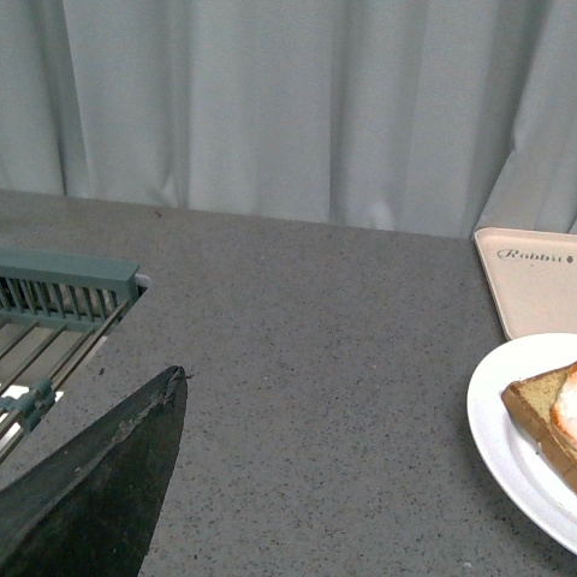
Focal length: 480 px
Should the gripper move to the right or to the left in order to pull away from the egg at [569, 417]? Left
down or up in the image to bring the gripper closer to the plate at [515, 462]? Down
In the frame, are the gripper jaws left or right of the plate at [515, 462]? Left
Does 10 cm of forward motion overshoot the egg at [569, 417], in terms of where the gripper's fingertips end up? No
